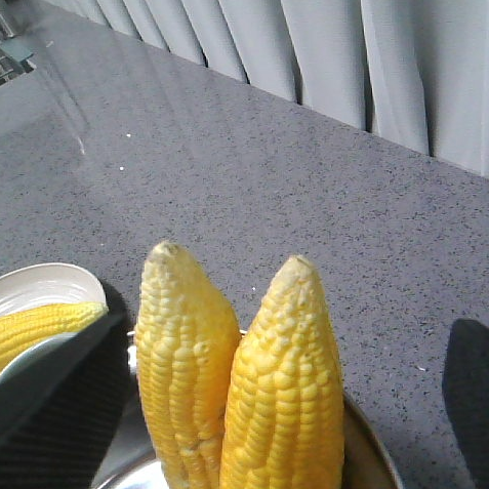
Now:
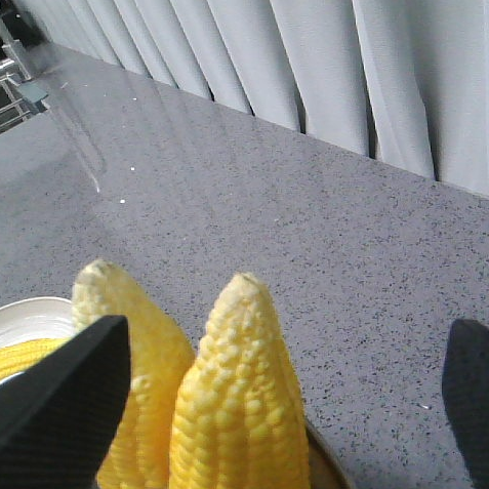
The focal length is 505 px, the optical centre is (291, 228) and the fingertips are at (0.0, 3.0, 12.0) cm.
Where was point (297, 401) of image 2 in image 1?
[338, 365]
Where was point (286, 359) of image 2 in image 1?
[330, 329]
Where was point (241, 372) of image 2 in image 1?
[296, 340]
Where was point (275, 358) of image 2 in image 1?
[322, 328]
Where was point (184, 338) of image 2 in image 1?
[232, 310]
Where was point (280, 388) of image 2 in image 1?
[326, 353]
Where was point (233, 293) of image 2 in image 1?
[290, 273]
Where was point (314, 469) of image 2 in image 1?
[343, 422]
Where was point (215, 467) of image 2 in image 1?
[273, 419]
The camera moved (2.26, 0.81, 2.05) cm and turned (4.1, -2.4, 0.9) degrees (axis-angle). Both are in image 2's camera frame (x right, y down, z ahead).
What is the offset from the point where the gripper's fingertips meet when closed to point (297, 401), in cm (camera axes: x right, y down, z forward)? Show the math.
In image 1: (338, 365)
Lens distortion: small
Without the rotation = (338, 365) rotated by (-4.1, 2.4, -0.9) degrees = (363, 404)
Parallax in x = 363 - 297 = 66 px
Pixels from centre = 363 - 291 = 72 px
Depth = (focal length * move right - pixels from centre * move ahead) / parallax = (505 * 2.26 - 72 * 2.05) / 66 = (1141.3 - 147.6) / 66 = 993.7 / 66 = 15.1 cm
Right of the camera = (x - centre x) * depth / focal length = (297 - 291) * 15.1 / 505 = 0.2 cm
Down from the camera = (y - centre y) * depth / focal length = (401 - 228) * 15.1 / 505 = 5.2 cm
Offset = (right, down, depth) - fingertips = (0.2, 5.2, 15.1) - (0.0, 3.0, 12.0) = (0.2, 2.2, 3.1) cm
Is that point where the fingertips would close? no
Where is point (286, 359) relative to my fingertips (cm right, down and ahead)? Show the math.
In image 1: (330, 329)
Lens distortion: small
Without the rotation = (330, 329) rotated by (-4.1, 2.4, -0.9) degrees = (354, 367)
Parallax in x = 354 - 286 = 68 px
Pixels from centre = 354 - 291 = 63 px
Depth = (focal length * move right - pixels from centre * move ahead) / parallax = (505 * 2.26 - 63 * 2.05) / 68 = (1141.3 - 129.15) / 68 = 1012.15 / 68 = 14.9 cm
Right of the camera = (x - centre x) * depth / focal length = (286 - 291) * 14.9 / 505 = -0.1 cm
Down from the camera = (y - centre y) * depth / focal length = (359 - 228) * 14.9 / 505 = 3.9 cm
Offset = (right, down, depth) - fingertips = (-0.1, 3.9, 14.9) - (0.0, 3.0, 12.0) = (-0.1, 0.9, 2.9) cm
Is that point where the fingertips would close? no
